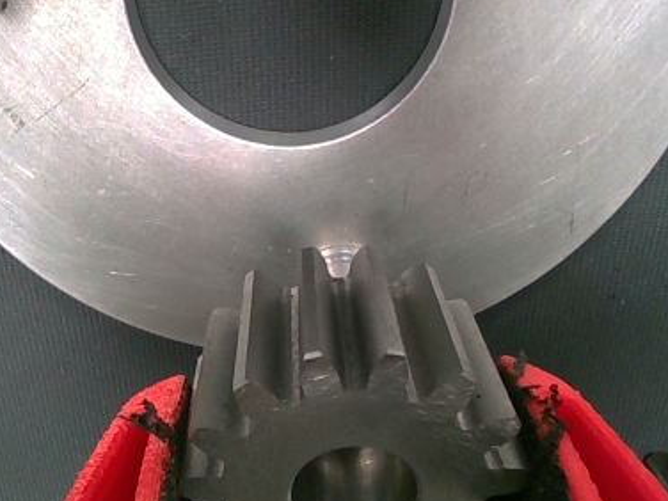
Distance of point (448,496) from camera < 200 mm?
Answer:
yes
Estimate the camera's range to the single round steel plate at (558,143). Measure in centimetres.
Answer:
11.6 cm
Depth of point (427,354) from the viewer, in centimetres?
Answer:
8.1 cm
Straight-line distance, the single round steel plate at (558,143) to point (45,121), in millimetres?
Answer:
85 mm
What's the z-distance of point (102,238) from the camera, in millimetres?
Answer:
120 mm
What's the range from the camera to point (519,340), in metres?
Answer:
0.145 m
